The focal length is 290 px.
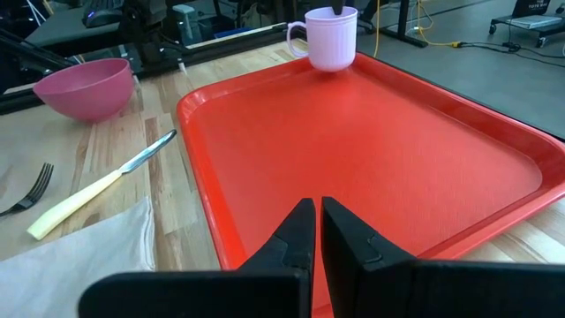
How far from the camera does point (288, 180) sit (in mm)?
325

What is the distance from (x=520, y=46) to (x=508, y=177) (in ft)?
10.513

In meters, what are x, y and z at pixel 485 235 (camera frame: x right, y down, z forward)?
(0.153, 0.059, 0.219)

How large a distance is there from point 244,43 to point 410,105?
48.4 centimetres

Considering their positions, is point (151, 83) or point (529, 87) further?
point (529, 87)

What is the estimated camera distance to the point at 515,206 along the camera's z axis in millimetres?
254

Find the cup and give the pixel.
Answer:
(332, 37)

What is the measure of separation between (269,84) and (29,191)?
38.7cm

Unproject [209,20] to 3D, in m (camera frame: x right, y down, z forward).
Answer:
(-0.945, -1.687, 3.463)

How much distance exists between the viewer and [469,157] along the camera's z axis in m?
0.318

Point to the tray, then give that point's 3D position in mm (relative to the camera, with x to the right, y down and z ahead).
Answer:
[371, 141], at (106, -23, 364)

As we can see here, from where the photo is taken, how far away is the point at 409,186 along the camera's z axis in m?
0.296

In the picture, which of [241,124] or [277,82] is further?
[277,82]

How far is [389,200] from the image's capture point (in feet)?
0.931

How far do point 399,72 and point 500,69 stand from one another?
2510mm

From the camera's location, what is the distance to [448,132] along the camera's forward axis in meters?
0.361

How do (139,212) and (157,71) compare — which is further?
(157,71)

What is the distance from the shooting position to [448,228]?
0.251m

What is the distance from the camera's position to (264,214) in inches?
11.41
